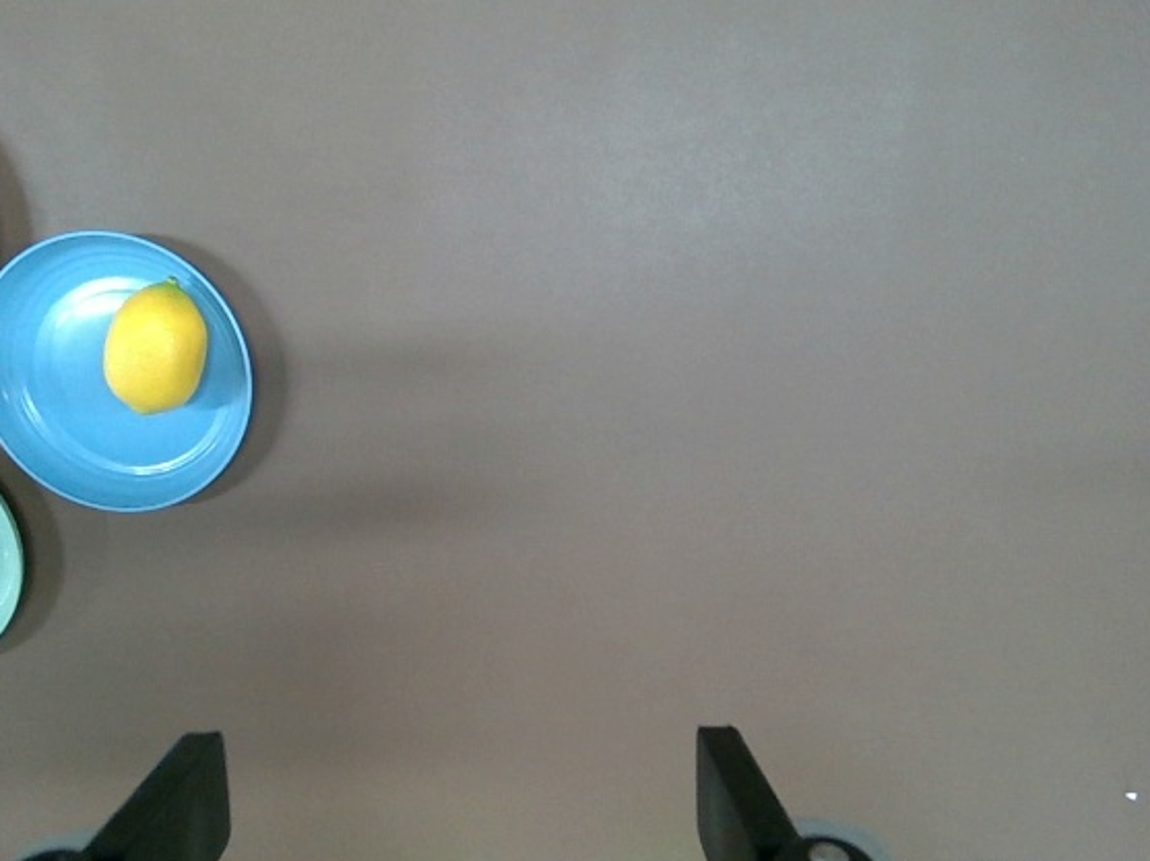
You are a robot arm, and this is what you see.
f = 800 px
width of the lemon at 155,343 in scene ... 7.0 cm
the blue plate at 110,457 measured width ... 20.1 cm
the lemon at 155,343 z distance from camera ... 51.6 cm
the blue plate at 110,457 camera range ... 58.8 cm
